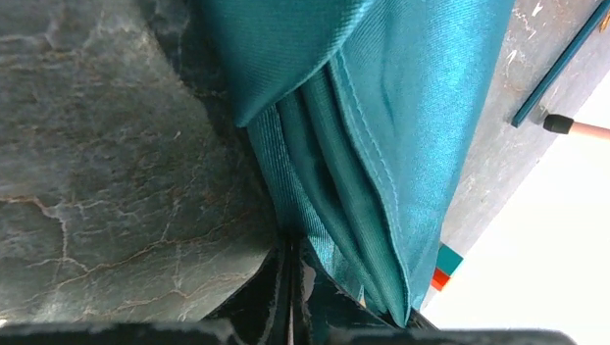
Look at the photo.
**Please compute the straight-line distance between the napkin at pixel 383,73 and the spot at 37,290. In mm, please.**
Around 89mm, point to point.

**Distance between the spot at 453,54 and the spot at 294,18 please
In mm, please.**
About 66mm, straight-line.

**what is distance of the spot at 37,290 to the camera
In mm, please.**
79mm or so.

